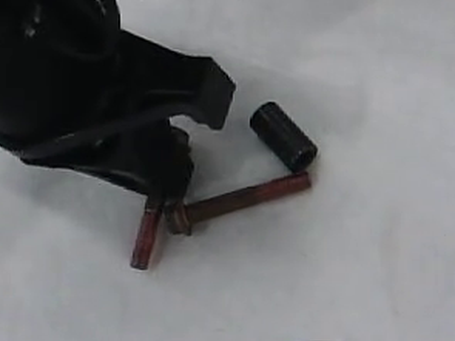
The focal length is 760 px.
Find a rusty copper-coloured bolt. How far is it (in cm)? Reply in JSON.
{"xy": [181, 216], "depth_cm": 37.9}
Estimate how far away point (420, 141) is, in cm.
37.6
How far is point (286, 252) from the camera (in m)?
0.377
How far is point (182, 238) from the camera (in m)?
0.389
